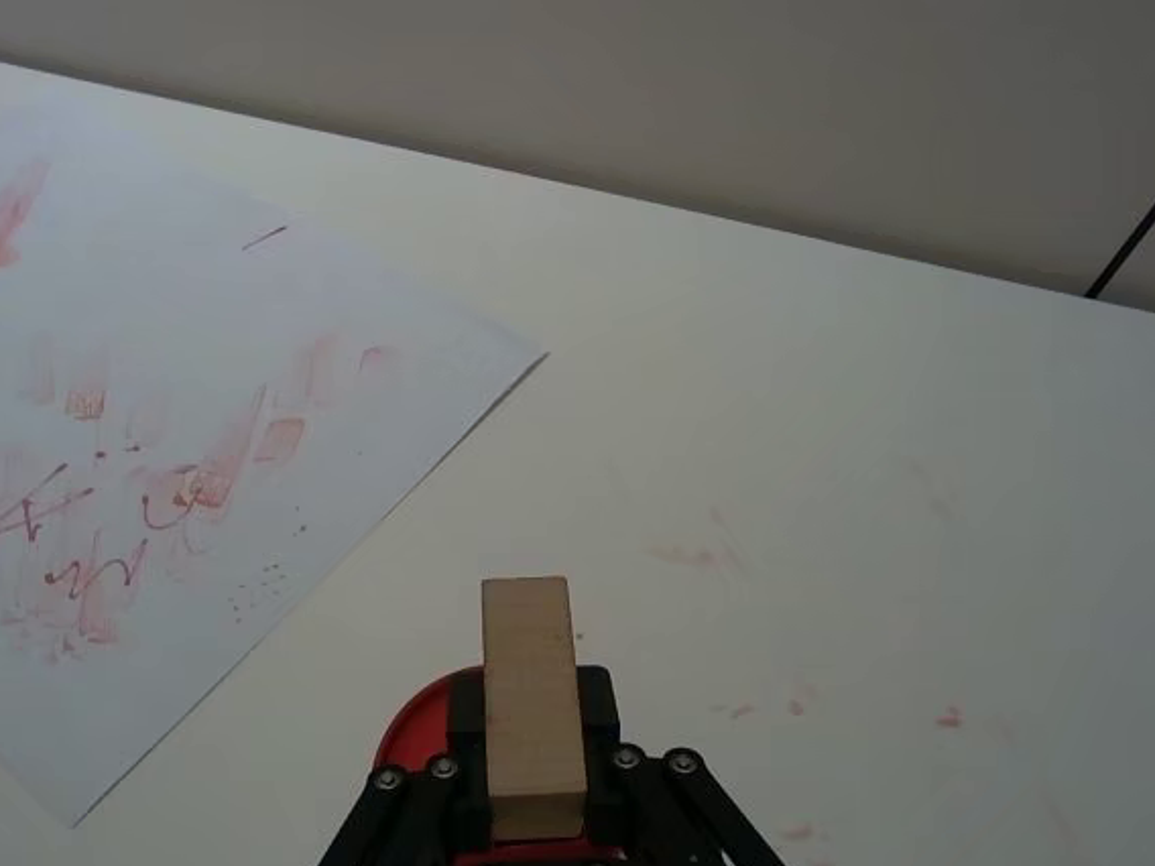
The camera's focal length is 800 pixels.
1. Tell me how wide the stamp is. Answer in inches. Reply in plain English.
I'd put it at 0.7 inches.
2. Depth reading at the stamp in inches? Reply in plain English.
About 6.0 inches.
3. How much length does the stamp have in inches? Reply in plain English.
Around 2.0 inches, longest side.
